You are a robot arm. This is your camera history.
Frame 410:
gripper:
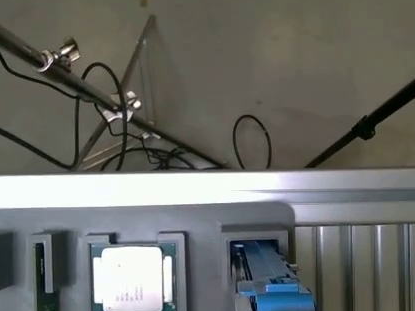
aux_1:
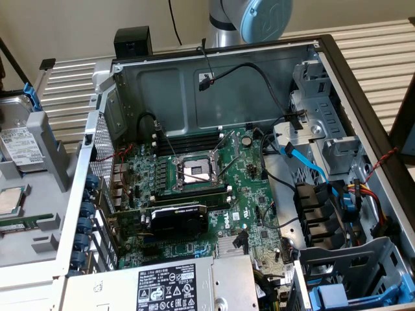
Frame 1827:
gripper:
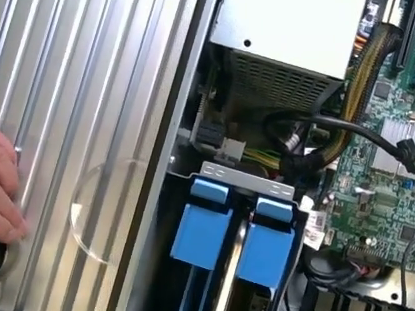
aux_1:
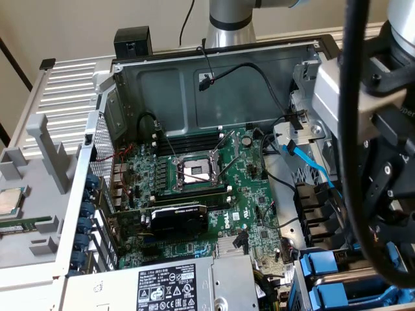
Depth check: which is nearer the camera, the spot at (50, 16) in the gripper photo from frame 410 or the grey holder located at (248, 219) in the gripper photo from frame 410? the grey holder located at (248, 219) in the gripper photo from frame 410
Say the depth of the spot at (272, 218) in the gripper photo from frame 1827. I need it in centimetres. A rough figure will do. 18 centimetres
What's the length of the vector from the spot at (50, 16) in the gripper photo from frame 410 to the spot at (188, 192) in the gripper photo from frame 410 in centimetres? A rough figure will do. 109 centimetres
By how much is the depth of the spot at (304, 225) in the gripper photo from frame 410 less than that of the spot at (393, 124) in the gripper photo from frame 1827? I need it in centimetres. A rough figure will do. 4 centimetres
